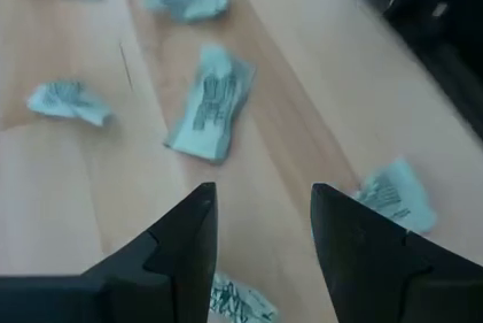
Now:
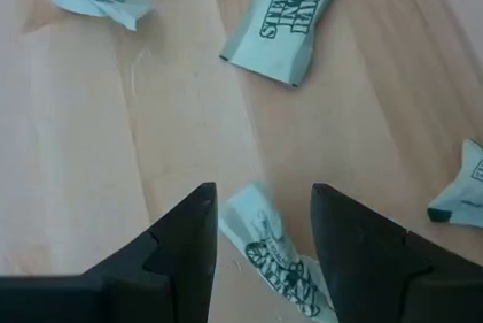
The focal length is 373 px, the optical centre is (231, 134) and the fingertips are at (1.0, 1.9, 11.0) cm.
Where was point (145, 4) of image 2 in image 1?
[107, 108]
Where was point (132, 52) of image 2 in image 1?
[94, 144]
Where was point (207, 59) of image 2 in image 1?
[153, 146]
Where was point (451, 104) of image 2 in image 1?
[320, 166]
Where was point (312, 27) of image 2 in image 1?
[228, 122]
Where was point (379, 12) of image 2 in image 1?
[271, 112]
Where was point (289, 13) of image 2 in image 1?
[212, 113]
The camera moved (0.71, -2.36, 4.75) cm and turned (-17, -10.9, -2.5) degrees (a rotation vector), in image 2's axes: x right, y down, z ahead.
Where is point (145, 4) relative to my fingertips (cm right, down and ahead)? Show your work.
In image 1: (107, 108)
Lens distortion: small
Corrected for the turn = (107, 108) rotated by (17, 10.9, 2.5) degrees = (180, -10)
Shift in x = 180 - 145 = 35 px
Pixels from centre = 180 - 231 = -51 px
Depth = (focal length · move right - pixels from centre · move ahead) / shift = (373 · 0.71 - (-51) · 4.75) / 35 = (264.83 - (-242.25)) / 35 = 507.08 / 35 = 14.5 cm
Right of the camera = (x - centre x) · depth / focal length = (145 - 231) · 14.5 / 373 = -3.3 cm
Down from the camera = (y - centre y) · depth / focal length = (4 - 134) · 14.5 / 373 = -5.1 cm
Offset = (right, down, depth) - fingertips = (-3.3, -5.1, 14.5) - (1.0, 1.9, 11.0) = (-4.3, -7.0, 3.5) cm
Would the fingertips close on that exact spot? no
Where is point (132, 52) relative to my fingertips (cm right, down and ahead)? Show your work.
In image 1: (94, 144)
Lens distortion: small
Corrected for the turn = (94, 144) rotated by (17, 10.9, 2.5) degrees = (169, 28)
Shift in x = 169 - 132 = 37 px
Pixels from centre = 169 - 231 = -62 px
Depth = (focal length · move right - pixels from centre · move ahead) / shift = (373 · 0.71 - (-62) · 4.75) / 37 = (264.83 - (-294.5)) / 37 = 559.33 / 37 = 15.1 cm
Right of the camera = (x - centre x) · depth / focal length = (132 - 231) · 15.1 / 373 = -4.0 cm
Down from the camera = (y - centre y) · depth / focal length = (52 - 134) · 15.1 / 373 = -3.3 cm
Offset = (right, down, depth) - fingertips = (-4.0, -3.3, 15.1) - (1.0, 1.9, 11.0) = (-5.0, -5.2, 4.1) cm
Would the fingertips close on that exact spot? no
